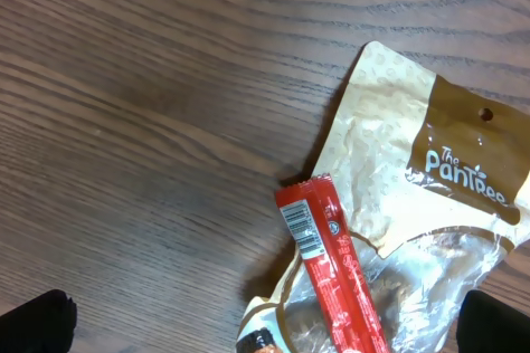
Operator: remaining fingertip advance to the beige snack pouch?
Robot: 4.1 inches
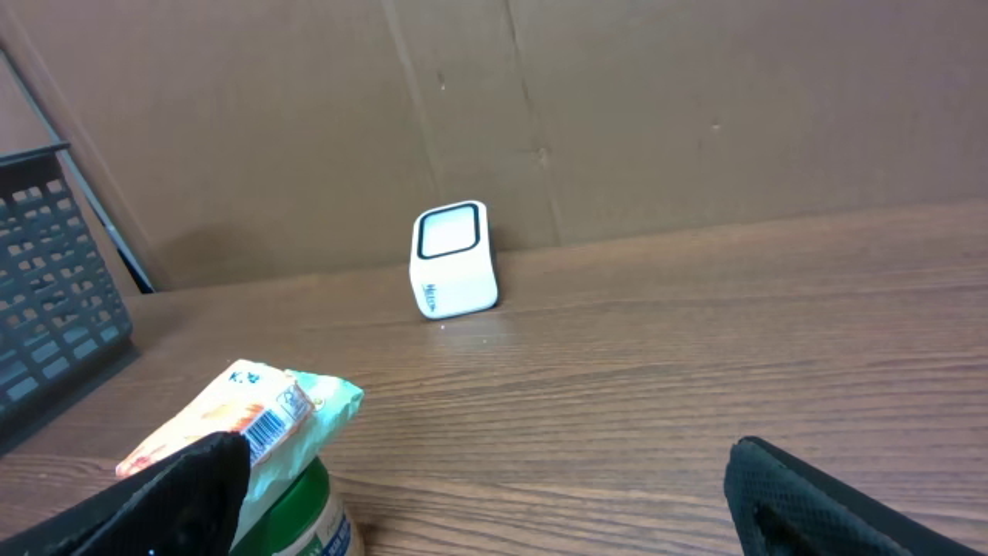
Operator: remaining fingertip advance to the small white boxy scanner?
Robot: 16.3 inches
